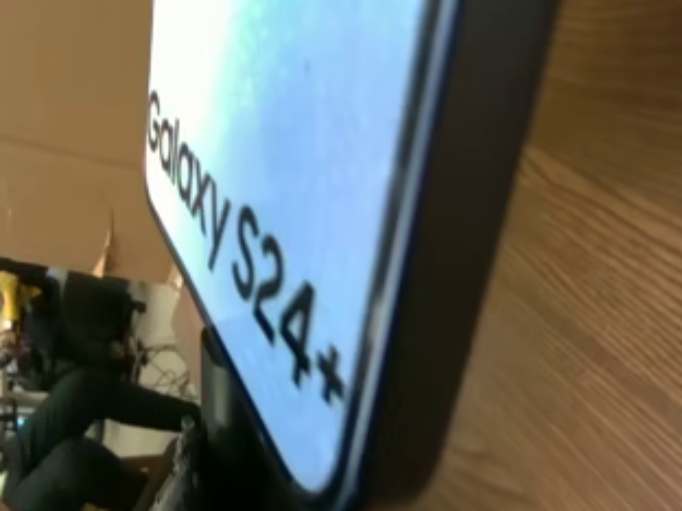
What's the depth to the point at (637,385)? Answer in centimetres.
35.1 centimetres
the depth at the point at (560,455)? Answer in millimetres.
380 millimetres
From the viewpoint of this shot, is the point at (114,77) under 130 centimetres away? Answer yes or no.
Yes
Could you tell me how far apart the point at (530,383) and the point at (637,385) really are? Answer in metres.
0.065 metres
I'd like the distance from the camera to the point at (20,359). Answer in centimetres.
270.6 centimetres
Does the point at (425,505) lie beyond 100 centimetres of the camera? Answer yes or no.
No
